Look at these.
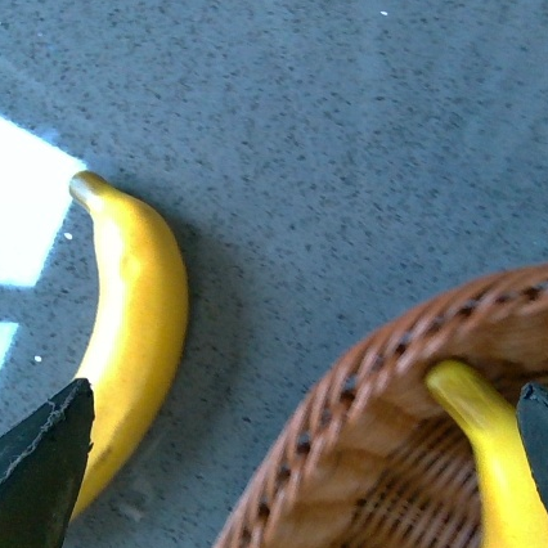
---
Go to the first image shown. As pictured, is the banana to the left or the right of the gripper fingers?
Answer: left
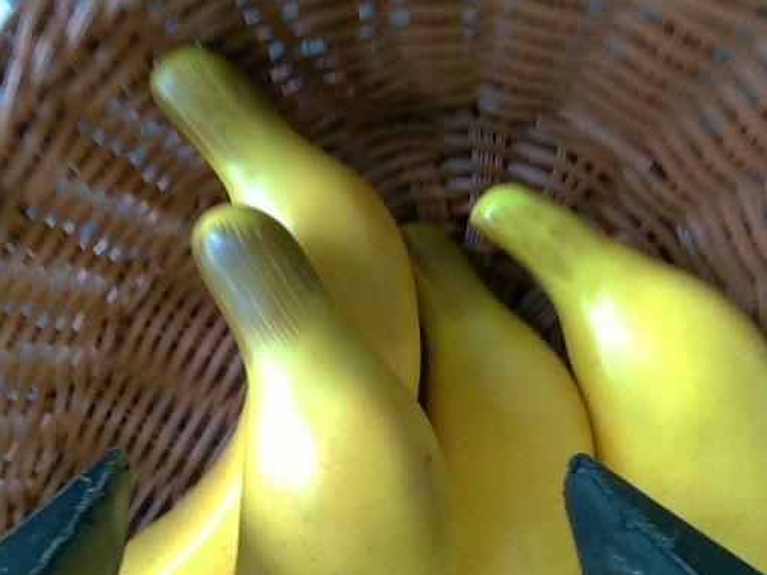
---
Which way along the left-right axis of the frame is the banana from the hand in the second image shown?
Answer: right
